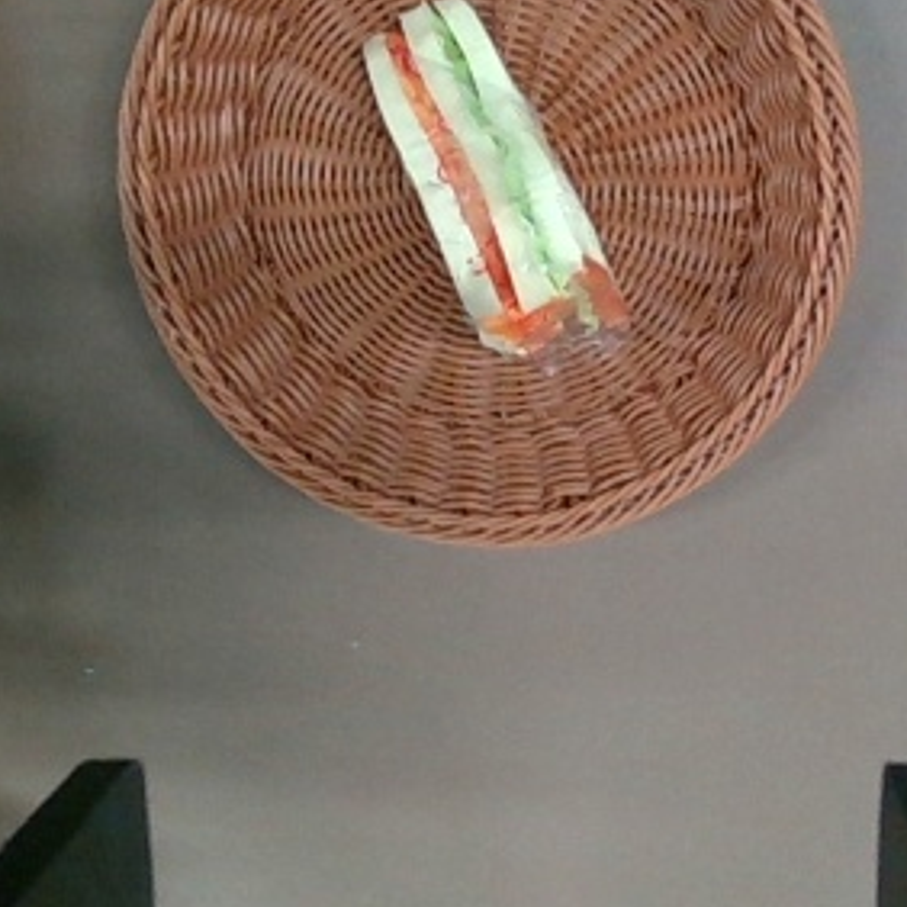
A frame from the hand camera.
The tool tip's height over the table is 40 cm.
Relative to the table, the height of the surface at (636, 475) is 5 cm.
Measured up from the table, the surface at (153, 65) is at 5 cm.
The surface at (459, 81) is 6 cm above the table.
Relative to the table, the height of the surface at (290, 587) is 0 cm.
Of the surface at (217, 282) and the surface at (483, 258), the surface at (217, 282) is lower.
